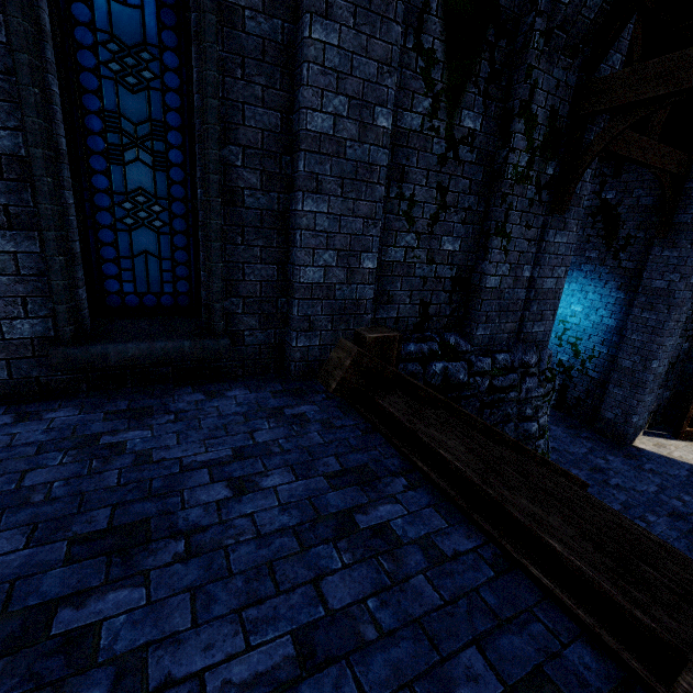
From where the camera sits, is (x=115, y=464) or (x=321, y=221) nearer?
(x=115, y=464)

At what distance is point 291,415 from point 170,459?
1113 millimetres

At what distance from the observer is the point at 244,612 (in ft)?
5.37

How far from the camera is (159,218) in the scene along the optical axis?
3.72m

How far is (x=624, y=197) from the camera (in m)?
9.16

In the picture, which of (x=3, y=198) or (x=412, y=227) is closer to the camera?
(x=3, y=198)

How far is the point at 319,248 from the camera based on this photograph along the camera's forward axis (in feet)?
12.6

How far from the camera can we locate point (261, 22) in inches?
127

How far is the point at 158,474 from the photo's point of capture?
8.07 ft

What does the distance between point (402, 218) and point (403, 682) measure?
436 cm

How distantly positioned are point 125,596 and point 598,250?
12.1 metres

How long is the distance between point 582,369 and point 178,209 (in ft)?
36.7

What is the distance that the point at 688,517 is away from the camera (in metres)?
6.92

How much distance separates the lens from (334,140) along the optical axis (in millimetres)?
3573

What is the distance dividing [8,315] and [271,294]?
233cm

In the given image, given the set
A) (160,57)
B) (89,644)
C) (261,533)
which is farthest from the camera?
(160,57)

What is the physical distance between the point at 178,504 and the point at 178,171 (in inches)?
128

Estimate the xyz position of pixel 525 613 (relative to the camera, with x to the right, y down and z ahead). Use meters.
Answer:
(0.88, 1.32, 1.74)

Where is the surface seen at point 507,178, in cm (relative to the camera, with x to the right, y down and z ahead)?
(219, -229, 477)

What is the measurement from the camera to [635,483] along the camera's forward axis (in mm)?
7824

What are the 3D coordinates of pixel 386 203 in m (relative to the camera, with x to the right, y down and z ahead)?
(0.49, -1.78, 4.37)

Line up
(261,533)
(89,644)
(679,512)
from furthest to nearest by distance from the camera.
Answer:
(679,512) > (261,533) > (89,644)
